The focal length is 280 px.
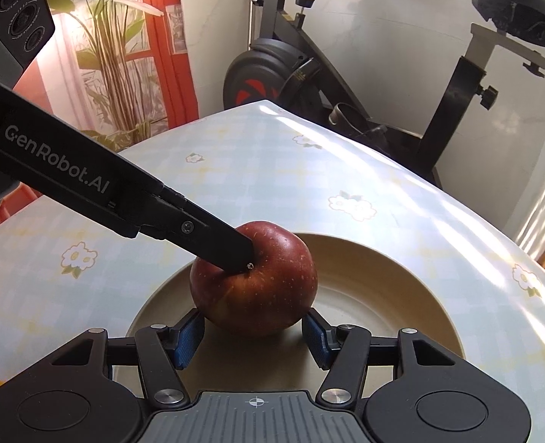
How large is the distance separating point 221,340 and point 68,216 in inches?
9.48

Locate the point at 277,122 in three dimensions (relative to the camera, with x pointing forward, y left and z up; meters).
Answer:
(0.415, -0.009, 0.150)

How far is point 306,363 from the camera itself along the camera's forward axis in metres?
0.15

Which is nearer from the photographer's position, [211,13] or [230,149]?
[230,149]

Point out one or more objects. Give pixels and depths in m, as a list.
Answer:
- potted plant (114, 56): 0.517 m
- exercise bike (342, 82): 0.687 m

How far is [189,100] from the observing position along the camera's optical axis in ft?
2.40

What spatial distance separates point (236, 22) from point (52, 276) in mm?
1195

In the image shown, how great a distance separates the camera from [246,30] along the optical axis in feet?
3.39

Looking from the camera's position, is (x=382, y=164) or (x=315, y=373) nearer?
(x=315, y=373)

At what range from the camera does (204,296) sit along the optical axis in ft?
0.38

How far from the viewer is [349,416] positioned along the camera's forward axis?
0.155 feet

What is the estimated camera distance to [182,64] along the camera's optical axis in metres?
0.66

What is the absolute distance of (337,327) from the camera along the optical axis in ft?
0.32

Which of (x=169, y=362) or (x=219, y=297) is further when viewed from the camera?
(x=219, y=297)

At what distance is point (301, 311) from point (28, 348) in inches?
8.50

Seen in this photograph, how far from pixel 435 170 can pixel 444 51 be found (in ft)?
1.30

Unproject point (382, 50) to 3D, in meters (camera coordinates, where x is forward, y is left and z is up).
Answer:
(0.788, -0.380, 0.585)

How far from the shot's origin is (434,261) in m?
0.21
